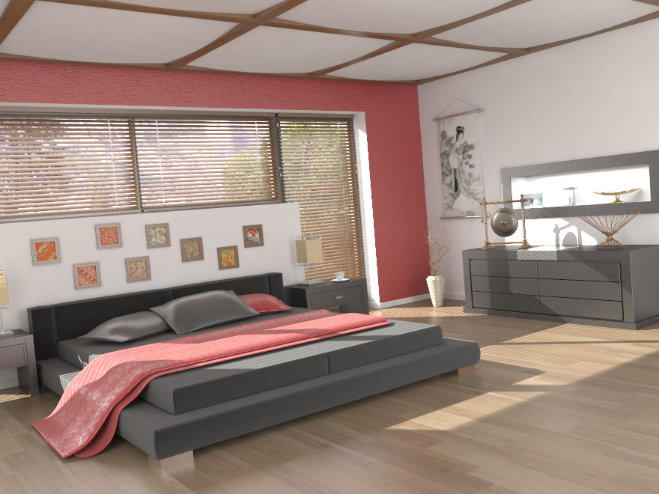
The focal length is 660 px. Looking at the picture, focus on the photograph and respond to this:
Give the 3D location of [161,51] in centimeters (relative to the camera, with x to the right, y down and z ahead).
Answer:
(-120, -140, 476)

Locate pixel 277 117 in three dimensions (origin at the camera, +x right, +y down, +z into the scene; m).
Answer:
(-0.52, -1.29, 6.61)

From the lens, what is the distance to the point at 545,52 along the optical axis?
611 centimetres

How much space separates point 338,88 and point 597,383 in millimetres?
4116

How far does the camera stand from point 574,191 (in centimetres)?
624

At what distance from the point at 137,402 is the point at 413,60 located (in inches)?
148

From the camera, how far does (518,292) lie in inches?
234

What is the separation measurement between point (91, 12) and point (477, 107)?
413cm

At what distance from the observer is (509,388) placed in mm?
3818

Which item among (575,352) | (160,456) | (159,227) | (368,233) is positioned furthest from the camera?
(368,233)

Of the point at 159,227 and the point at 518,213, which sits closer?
the point at 159,227

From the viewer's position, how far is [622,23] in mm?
5193

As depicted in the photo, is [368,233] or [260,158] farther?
[368,233]

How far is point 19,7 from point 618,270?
449 cm

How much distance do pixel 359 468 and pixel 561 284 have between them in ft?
11.0

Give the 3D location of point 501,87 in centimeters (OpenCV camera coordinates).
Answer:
(169, -158, 654)

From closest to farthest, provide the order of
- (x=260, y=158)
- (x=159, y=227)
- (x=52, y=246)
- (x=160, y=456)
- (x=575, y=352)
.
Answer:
(x=160, y=456) < (x=575, y=352) < (x=52, y=246) < (x=159, y=227) < (x=260, y=158)

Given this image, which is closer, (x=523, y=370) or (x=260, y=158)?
(x=523, y=370)

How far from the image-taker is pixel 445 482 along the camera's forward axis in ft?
8.63

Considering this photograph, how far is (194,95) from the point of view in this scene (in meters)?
5.85

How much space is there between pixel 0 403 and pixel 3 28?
2.42m

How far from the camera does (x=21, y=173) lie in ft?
17.0

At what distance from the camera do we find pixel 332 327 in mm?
4250
